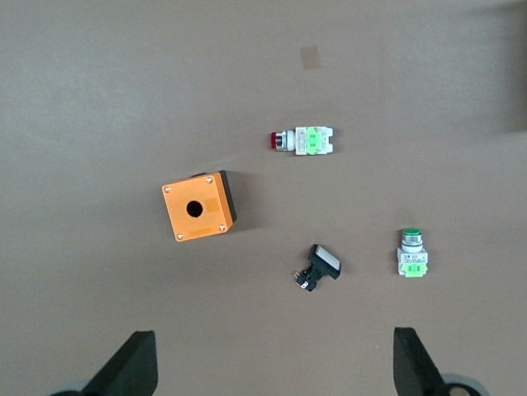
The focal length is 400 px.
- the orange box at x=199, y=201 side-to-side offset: Left by 122 mm.
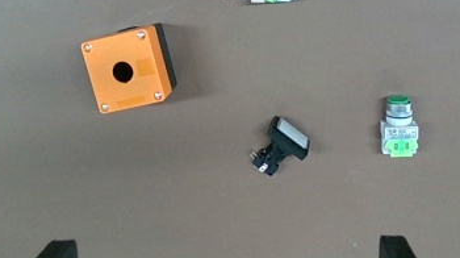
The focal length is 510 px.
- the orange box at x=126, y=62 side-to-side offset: Left by 129 mm.
